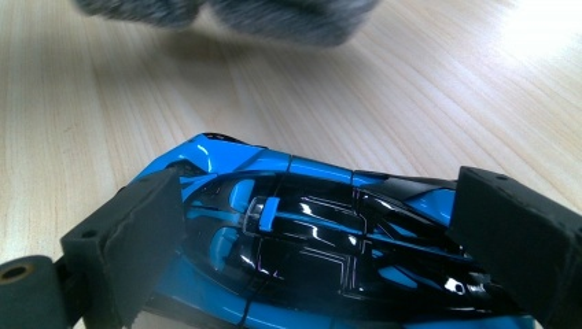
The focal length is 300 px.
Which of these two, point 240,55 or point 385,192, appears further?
point 240,55

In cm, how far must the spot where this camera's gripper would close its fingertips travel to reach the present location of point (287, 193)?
1.4

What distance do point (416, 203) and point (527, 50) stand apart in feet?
0.582

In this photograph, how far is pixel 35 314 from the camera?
4.7 cm

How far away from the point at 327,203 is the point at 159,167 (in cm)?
6.7

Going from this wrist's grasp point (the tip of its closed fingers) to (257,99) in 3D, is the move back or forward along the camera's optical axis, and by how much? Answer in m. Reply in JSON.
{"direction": "forward", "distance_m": 0.056}

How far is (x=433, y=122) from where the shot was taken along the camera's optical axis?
0.530 ft

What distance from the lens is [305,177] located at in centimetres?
11.2

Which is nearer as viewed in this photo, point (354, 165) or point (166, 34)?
point (354, 165)

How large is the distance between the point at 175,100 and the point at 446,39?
184mm

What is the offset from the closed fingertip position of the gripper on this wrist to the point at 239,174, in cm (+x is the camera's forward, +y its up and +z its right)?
(0.1, 0.2, -2.8)

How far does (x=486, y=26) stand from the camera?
215 millimetres

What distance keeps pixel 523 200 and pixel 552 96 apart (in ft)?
0.521

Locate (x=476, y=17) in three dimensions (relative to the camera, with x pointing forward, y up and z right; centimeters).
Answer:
(22.3, 11.1, 14.0)

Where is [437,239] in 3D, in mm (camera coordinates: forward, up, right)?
(91, -23, 45)

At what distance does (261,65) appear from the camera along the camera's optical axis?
185mm

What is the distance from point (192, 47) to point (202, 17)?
0.036 m

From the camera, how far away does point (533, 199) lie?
0.217 feet

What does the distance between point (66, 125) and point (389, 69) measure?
0.186m

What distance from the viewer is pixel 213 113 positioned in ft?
0.532

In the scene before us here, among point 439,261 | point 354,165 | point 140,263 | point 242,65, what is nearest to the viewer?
point 140,263

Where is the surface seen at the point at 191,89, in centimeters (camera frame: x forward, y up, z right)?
(17.2, 4.3, -5.7)

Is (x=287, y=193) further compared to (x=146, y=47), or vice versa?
(x=146, y=47)

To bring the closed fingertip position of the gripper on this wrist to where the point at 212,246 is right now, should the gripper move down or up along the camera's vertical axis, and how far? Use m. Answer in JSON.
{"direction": "down", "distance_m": 0.019}

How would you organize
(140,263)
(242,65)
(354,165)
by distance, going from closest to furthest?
(140,263), (354,165), (242,65)

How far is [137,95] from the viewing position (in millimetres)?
168

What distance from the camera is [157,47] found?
19.3 cm
